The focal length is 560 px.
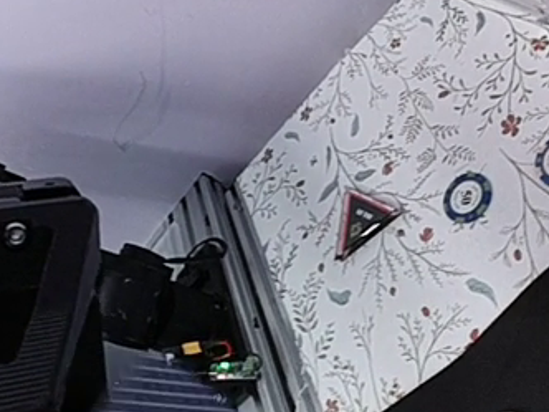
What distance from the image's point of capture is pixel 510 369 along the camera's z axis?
0.313 m

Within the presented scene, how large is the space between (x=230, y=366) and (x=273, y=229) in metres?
0.144

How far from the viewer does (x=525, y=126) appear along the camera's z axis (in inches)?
15.00

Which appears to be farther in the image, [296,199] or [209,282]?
[209,282]

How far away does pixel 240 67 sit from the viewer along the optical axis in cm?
63.9

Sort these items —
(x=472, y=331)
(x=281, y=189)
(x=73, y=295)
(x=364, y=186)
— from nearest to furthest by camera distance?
(x=73, y=295), (x=472, y=331), (x=364, y=186), (x=281, y=189)

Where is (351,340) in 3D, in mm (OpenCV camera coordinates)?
(59, 102, 423)

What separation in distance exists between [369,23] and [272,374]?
41.2 centimetres

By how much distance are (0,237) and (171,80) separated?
513mm

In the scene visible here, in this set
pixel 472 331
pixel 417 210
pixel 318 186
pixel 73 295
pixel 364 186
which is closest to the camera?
pixel 73 295

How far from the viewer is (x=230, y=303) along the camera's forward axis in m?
0.550

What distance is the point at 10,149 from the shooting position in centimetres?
62.1

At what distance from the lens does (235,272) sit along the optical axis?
0.571 metres

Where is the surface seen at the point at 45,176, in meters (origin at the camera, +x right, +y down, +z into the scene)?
(-0.281, -0.041, 0.657)

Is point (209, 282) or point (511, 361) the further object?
point (209, 282)

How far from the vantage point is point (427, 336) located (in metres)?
0.373

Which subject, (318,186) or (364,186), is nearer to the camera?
(364,186)

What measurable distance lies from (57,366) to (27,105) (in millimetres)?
565

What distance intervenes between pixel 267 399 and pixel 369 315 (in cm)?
12.0

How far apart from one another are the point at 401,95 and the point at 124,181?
1.207ft

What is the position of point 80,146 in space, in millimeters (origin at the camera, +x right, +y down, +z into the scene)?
(-231, -74, 648)

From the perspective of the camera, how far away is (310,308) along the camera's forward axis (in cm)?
47.3

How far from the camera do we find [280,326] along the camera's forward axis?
49.0 cm
